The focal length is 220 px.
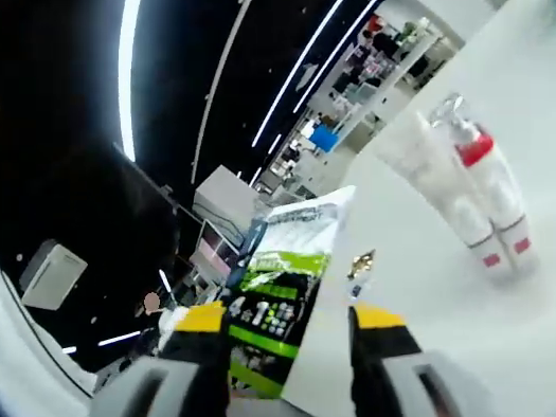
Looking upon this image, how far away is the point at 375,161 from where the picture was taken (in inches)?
31.55

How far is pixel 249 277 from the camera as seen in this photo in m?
0.154

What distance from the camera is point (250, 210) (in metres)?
4.797

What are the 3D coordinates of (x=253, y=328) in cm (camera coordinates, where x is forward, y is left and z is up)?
(11.8, 1.5, -7.2)

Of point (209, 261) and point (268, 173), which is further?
point (268, 173)

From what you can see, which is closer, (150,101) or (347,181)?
(347,181)

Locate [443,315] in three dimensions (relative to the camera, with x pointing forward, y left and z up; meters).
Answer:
(0.175, -0.183, -0.121)

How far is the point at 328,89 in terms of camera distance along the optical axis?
4.825 metres

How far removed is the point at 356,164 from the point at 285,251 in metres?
1.030

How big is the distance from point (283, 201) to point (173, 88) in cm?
262.9

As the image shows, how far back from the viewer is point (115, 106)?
161.4 centimetres

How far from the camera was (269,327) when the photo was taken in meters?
0.114

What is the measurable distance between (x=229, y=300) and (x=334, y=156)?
2.847 m

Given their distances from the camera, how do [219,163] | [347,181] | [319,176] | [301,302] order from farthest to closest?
[219,163]
[319,176]
[347,181]
[301,302]

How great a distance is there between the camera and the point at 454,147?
13.8 centimetres

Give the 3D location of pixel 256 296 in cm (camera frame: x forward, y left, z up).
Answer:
(13.6, 1.4, -5.7)

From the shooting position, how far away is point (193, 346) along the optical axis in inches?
2.60

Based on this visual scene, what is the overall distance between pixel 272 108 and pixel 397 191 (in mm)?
5046

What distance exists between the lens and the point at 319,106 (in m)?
5.191

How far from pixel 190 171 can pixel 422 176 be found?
15.285ft

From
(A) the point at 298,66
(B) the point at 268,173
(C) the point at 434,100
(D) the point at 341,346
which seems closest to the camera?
(D) the point at 341,346

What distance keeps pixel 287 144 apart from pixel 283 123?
68.3 centimetres

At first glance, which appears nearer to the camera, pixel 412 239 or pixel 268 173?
pixel 412 239
